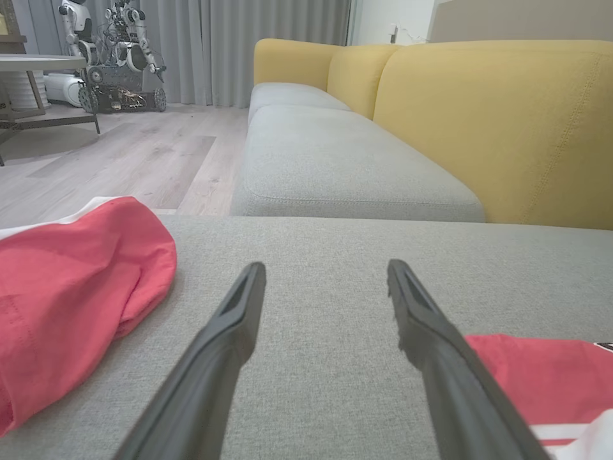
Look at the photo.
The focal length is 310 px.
[request] Please tell me the depth of point (357, 177) as seen from the camera. (Unit: centimeters) Leave out the unit.
[reply] 68.1
[request] Which is the more faraway one, point (590, 119) or the yellow backrest at pixel (522, 128)?
[reply] yellow backrest at pixel (522, 128)
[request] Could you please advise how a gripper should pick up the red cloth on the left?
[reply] Pinch a raised fold of the fabric gently between the fingers and lift it slowly so it doesn't snag or slip.
[request] Find out if point (116, 77) is farther than 580 cm from the camera
[reply] No.
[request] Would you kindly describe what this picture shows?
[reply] Two dark gripper fingers reach over a grey sofa seat with red and white fabric on both sides, with yellow backrests, a pale wood-look floor, a table, a wheeled robot and grey curtains beyond.
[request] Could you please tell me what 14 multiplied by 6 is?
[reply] 14 multiplied by 6 is 84.
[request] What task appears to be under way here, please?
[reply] The gripper seems to be getting ready to pick up or tidy fabric items lying on the seat, though the exact task isn't certain.
